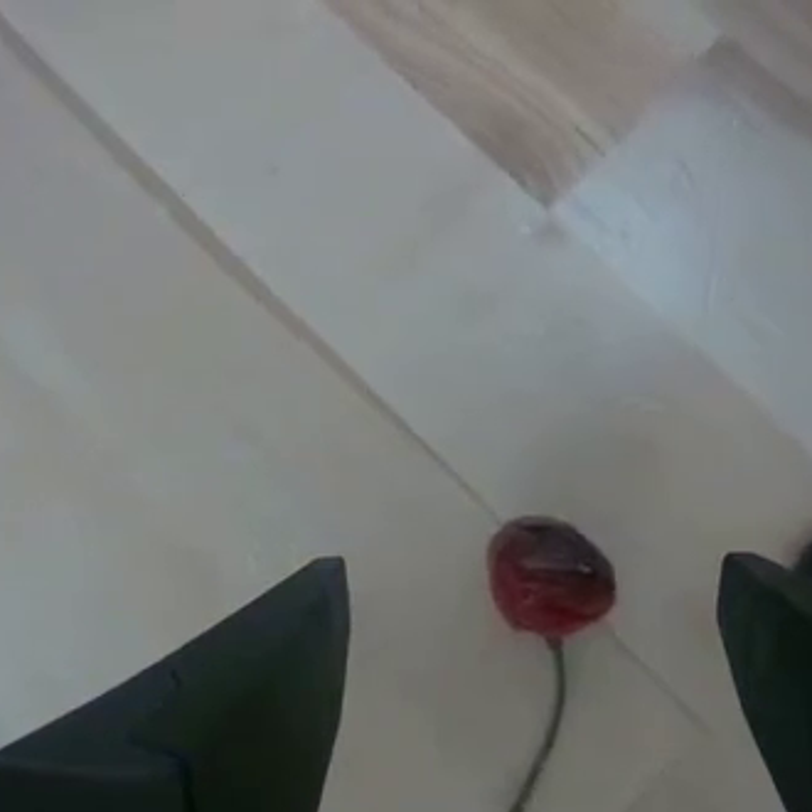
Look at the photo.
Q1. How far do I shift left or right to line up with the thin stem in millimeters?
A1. right by 6 millimeters

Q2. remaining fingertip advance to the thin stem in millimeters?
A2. 17 millimeters

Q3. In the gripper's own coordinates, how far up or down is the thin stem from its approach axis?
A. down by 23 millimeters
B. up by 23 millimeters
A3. A.

